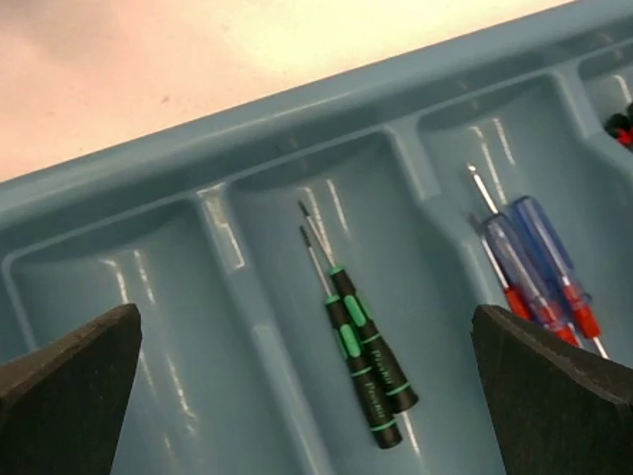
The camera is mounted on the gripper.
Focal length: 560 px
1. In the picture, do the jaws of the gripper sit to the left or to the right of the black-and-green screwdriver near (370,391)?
left
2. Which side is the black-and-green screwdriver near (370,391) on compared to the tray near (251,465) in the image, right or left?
right
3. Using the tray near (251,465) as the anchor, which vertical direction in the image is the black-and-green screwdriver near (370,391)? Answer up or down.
up
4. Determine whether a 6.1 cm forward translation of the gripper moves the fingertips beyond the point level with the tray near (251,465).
yes
